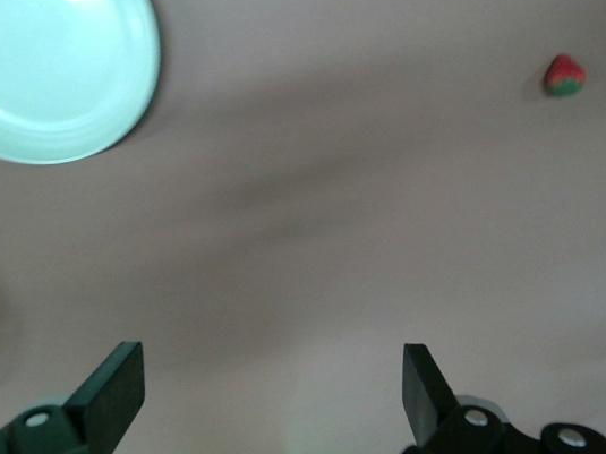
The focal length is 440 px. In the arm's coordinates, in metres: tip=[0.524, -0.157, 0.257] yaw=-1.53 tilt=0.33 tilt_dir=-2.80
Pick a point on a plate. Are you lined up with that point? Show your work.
Plate: pixel (48, 45)
Where the gripper would land: (261, 146)
Error right in the picture ≈ -0.165 m
Error up in the picture ≈ 0.094 m
Picture right, in the arm's axes = (cos(yaw), sin(yaw)) = (cos(-1.53), sin(-1.53)) = (0.041, -0.999)
Picture up, in the arm's axes = (-sin(yaw), cos(yaw)) = (0.999, 0.041)
Move = error right × picture right + error up × picture up = -0.165 × (0.041, -0.999) + 0.094 × (0.999, 0.041) = (0.087, 0.169) m
New position = tip + move = (0.524, -0.157) + (0.087, 0.169) = (0.611, 0.012) m
Length of the move = √(0.087² + 0.169²) = 0.190 m
Lined up (within 0.02 m)? 0.190 ≥ 0.02, so no
